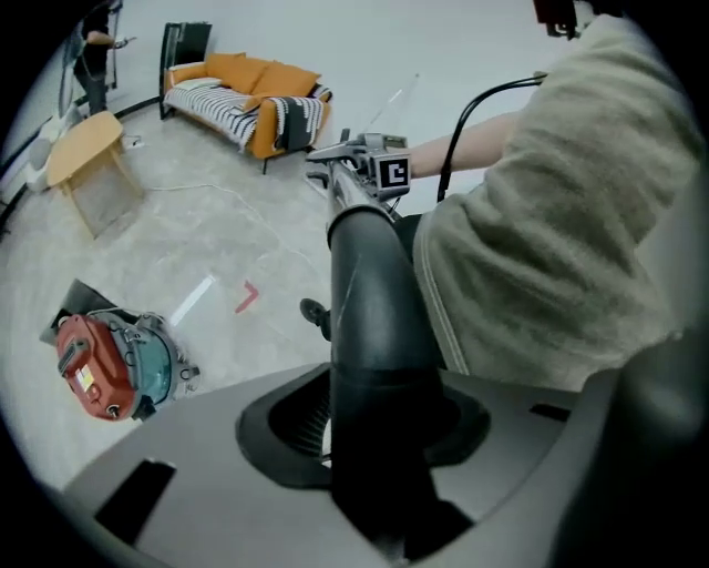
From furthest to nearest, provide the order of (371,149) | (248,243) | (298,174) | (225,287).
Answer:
(298,174) → (248,243) → (225,287) → (371,149)

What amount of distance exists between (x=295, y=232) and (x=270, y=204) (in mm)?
269

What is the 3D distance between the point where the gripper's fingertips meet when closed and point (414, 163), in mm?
284

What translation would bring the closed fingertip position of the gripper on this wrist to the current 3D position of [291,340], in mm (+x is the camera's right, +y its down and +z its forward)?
(-329, 226, 656)

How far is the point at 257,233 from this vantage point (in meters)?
0.867

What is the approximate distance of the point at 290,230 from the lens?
0.987 m

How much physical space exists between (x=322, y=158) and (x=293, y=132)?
1028mm

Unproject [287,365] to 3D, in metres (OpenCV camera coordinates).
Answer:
(-0.331, 0.390, 0.710)

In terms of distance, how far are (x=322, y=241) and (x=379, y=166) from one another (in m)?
0.897

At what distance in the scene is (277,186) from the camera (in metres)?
1.055

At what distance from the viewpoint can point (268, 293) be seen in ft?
2.594

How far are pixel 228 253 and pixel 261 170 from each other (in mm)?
766

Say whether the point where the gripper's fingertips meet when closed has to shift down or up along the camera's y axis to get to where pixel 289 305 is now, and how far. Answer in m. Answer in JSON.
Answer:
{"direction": "down", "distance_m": 0.063}

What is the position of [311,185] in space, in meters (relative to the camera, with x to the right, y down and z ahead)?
(-0.369, -0.786, 1.217)

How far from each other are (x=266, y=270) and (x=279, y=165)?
95.9 centimetres

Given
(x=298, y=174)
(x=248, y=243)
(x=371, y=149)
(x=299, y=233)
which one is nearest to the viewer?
(x=371, y=149)

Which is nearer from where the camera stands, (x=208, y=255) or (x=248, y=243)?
(x=208, y=255)

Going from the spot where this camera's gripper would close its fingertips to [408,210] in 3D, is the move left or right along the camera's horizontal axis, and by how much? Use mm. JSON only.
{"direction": "right", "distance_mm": 464}

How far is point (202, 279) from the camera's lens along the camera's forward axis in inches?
25.31

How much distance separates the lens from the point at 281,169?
113.5cm

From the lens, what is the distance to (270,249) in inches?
34.57

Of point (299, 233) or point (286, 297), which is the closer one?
point (286, 297)

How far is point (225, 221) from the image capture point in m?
0.789

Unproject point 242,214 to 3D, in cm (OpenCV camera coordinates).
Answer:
(-69.8, -41.4, 85.5)

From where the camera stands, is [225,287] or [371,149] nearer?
[371,149]

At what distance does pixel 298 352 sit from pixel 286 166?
1399 mm

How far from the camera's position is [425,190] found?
4.141ft
